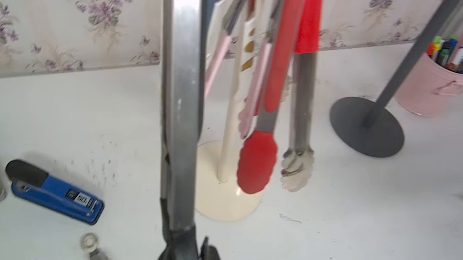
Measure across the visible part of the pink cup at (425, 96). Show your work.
True span ≈ 10.5 cm
Opposite edges: (414, 113), (445, 69)
Span in pixels = sqrt((445 - 414)^2 + (113 - 69)^2) = 54 px
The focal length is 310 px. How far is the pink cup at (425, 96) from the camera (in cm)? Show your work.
Depth = focal length * true span / span in pixels = 310 * 10.5 / 54 = 60.3 cm
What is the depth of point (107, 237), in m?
0.45
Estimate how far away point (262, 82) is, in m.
0.26
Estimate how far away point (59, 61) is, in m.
0.67
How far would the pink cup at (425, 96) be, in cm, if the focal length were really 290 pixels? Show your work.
Depth = focal length * true span / span in pixels = 290 * 10.5 / 54 = 56.4 cm
